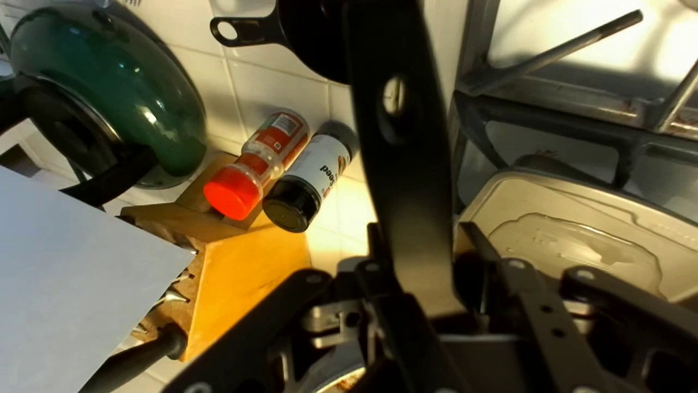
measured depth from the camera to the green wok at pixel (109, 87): 37.4 centimeters
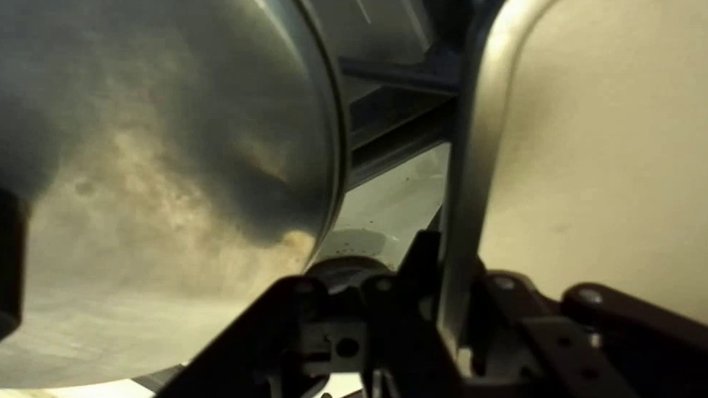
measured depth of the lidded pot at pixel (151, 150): 11.6 centimeters
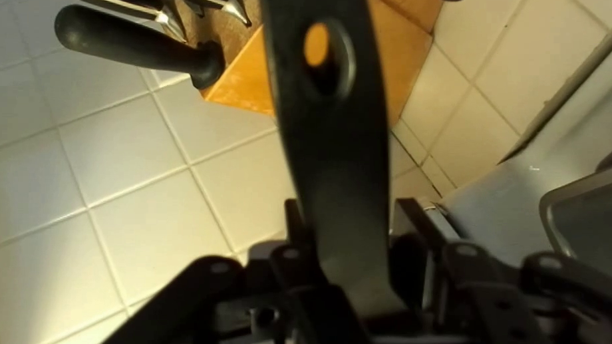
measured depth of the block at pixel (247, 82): 36.5 centimeters
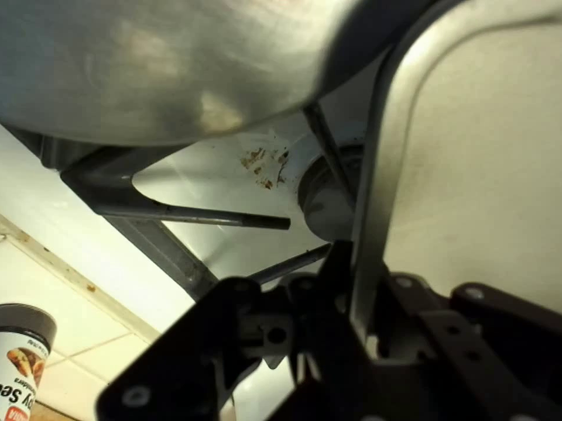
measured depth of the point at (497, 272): 19.4 centimeters
